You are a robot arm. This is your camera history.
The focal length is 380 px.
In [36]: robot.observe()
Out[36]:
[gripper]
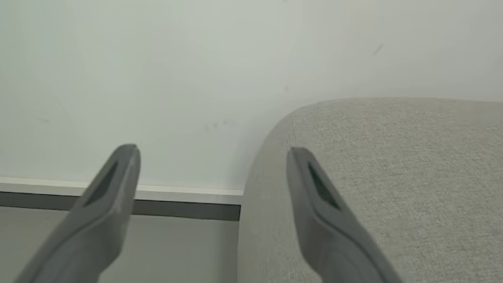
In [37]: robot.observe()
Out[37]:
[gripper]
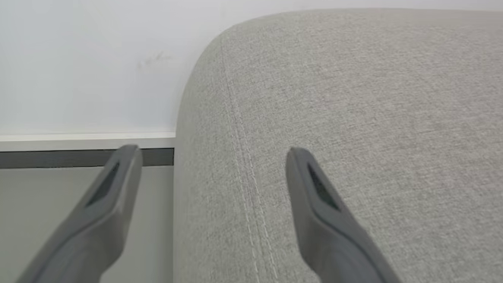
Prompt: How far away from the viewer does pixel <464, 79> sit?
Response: roughly 23.4 cm

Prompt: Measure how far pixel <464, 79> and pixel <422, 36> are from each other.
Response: roughly 6.6 cm

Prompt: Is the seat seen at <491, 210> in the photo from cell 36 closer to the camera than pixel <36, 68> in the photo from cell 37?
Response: yes

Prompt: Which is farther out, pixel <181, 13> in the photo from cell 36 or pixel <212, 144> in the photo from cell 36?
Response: pixel <212, 144> in the photo from cell 36

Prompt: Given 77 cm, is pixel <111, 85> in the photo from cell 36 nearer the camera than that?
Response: yes

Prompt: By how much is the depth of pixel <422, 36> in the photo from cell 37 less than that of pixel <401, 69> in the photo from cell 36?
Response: 24.9 cm

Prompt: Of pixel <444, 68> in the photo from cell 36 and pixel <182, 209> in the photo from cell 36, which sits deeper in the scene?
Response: pixel <182, 209> in the photo from cell 36

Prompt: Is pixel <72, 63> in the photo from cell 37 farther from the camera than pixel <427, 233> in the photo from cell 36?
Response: yes

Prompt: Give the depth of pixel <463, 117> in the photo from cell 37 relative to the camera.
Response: roughly 20.7 cm

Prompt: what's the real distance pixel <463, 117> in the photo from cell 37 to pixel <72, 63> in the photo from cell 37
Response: roughly 45.9 cm

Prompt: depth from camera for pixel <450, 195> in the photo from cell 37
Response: roughly 17.2 cm

